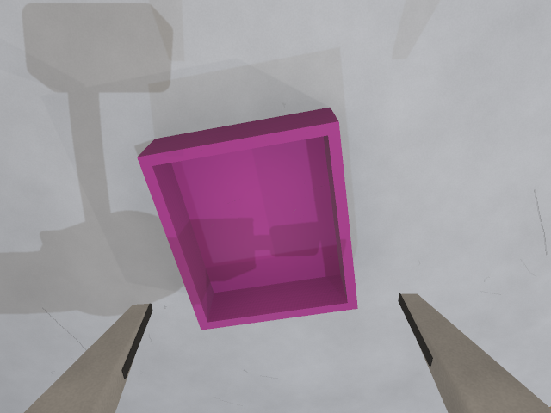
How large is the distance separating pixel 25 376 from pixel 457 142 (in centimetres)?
39.4

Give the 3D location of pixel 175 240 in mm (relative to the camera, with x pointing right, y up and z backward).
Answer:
(-60, -20, -221)

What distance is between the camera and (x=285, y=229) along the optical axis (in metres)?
0.253

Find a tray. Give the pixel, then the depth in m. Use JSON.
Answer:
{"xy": [256, 218], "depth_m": 0.249}

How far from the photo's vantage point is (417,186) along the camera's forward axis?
0.242 metres

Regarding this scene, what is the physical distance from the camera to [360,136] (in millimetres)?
226

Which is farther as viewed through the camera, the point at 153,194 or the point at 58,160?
the point at 58,160

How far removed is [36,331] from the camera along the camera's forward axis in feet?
0.984

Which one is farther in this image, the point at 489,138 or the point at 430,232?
the point at 430,232

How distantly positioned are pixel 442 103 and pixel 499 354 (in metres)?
0.229

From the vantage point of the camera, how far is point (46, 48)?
20.3 centimetres

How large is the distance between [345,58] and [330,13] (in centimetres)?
2.5

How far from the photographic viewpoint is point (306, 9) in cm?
19.4

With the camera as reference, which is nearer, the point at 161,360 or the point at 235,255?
the point at 235,255

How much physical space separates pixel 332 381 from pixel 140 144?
256 millimetres

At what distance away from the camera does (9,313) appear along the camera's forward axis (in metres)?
0.291

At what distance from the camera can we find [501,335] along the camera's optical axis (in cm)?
30.3

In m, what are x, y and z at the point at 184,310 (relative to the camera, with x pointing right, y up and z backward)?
(-0.071, -0.081, -0.290)
